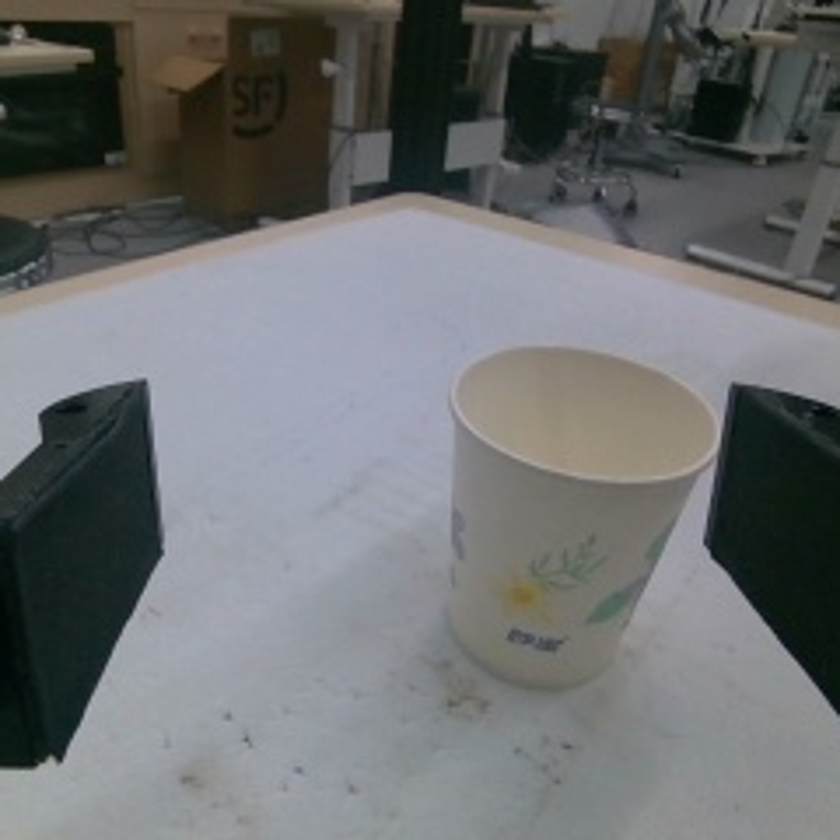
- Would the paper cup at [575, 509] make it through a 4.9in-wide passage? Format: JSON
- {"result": true}
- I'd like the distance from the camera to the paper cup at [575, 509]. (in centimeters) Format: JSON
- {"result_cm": 17.7}
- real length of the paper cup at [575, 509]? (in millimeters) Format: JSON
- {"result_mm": 97}
